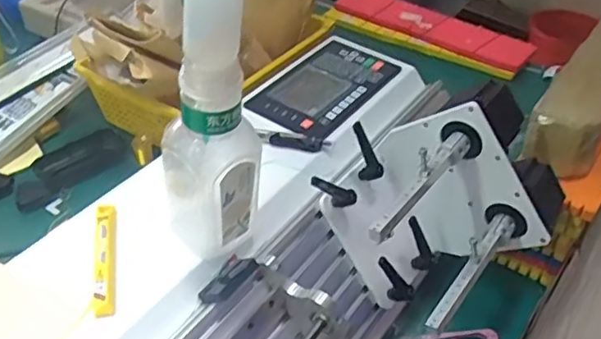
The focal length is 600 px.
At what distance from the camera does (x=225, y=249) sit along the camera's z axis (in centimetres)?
44.9

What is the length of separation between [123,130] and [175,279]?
15.81 inches

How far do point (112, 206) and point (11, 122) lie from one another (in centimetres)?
34.1

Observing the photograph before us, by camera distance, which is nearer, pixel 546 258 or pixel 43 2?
pixel 546 258

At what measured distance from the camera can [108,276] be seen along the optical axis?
427 millimetres

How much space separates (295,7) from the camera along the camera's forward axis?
2.620 feet

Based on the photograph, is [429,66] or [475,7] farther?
[475,7]

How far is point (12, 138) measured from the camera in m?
0.733

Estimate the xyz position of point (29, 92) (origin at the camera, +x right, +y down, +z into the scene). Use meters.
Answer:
(-0.354, -0.100, 0.768)

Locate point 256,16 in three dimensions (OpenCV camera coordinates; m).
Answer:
(-0.061, -0.211, 0.821)

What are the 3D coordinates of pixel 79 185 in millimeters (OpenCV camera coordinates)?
(-265, 19, 708)

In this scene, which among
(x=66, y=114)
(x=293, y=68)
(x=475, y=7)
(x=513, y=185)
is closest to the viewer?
(x=513, y=185)

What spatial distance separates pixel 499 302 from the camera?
23.06 inches

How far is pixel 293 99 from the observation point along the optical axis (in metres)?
0.600

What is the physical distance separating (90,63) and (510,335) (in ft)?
1.766

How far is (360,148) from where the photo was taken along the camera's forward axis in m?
0.520

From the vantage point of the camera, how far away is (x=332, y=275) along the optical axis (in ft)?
1.702

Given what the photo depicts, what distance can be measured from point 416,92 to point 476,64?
0.284 metres

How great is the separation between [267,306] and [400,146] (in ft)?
0.641

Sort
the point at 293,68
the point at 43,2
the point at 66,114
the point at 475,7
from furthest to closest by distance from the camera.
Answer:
1. the point at 475,7
2. the point at 43,2
3. the point at 66,114
4. the point at 293,68

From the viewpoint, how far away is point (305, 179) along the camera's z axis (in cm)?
53.6

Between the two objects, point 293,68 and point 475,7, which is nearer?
point 293,68

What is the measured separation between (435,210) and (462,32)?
477 mm
